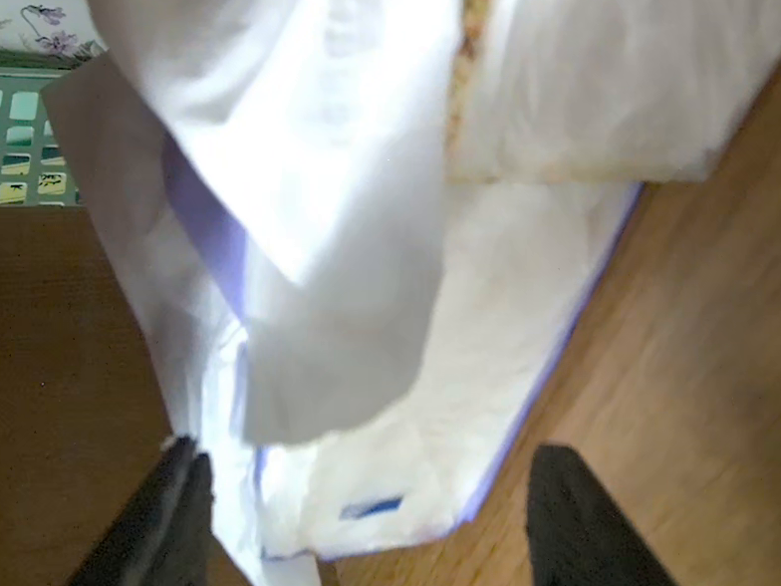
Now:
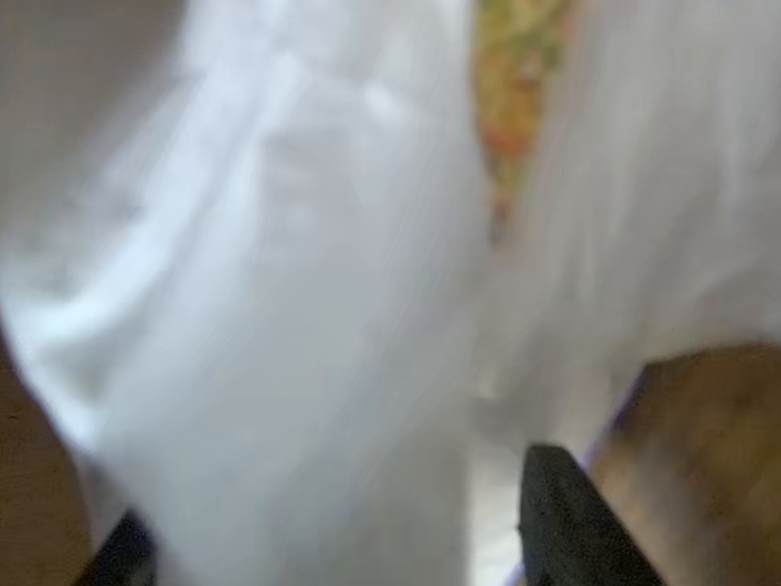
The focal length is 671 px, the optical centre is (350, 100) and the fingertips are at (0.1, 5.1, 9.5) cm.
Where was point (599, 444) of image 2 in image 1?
[580, 303]
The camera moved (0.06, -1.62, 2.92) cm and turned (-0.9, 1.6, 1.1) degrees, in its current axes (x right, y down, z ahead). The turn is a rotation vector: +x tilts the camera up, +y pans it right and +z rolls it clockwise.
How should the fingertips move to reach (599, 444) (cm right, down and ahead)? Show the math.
Same point in image 1: (580, 303)
Lens distortion: small
With the camera's turn undone = (580, 303) rotated by (0.9, -1.6, -1.1) degrees = (562, 286)
Shift in y = 286 - 444 = -158 px
Pixels from centre = 286 - 100 = 186 px
Depth = (focal length × move down - pixels from centre × move ahead) / shift = (671 × (-1.62) - 186 × 2.92) / (-158) = (-1087.02 - 543.12) / (-158) = -1630.14 / (-158) = 10.3 cm
Right of the camera ≈ 3.8 cm
Down from the camera ≈ 4.9 cm
Offset = (right, down, depth) - fingertips = (3.8, 4.9, 10.3) - (0.1, 5.1, 9.5) = (3.7, -0.2, 0.8) cm
Is that point where the fingertips would close? maybe
